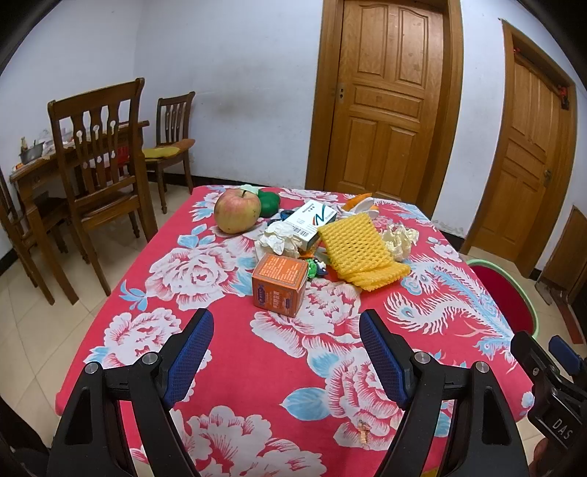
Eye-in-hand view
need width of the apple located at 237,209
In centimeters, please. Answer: About 6.9 cm.
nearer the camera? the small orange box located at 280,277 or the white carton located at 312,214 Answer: The small orange box is closest.
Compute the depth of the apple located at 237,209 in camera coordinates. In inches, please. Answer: Maybe 12.7 in.
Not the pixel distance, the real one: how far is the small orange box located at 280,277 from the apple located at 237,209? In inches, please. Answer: approx 5.9 in
